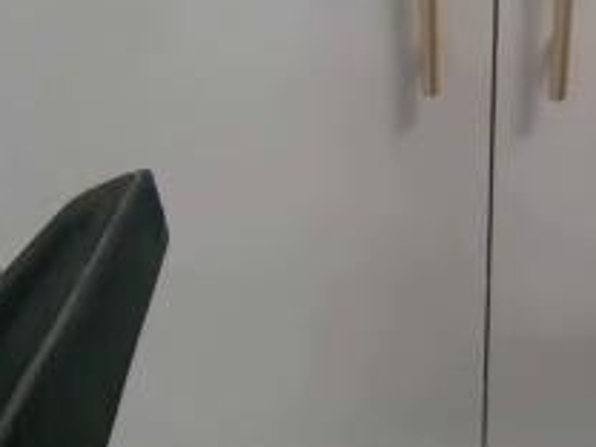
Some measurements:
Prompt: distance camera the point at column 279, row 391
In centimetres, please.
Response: The camera is 86 centimetres from the point at column 279, row 391.

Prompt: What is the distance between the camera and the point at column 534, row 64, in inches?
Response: Approximately 23 inches.

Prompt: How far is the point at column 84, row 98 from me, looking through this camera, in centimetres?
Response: 69 centimetres or so.

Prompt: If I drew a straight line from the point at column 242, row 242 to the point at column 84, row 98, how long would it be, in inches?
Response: 6 inches or so.

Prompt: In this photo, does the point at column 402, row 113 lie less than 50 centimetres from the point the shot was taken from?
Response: no

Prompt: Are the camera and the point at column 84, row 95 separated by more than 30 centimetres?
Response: yes

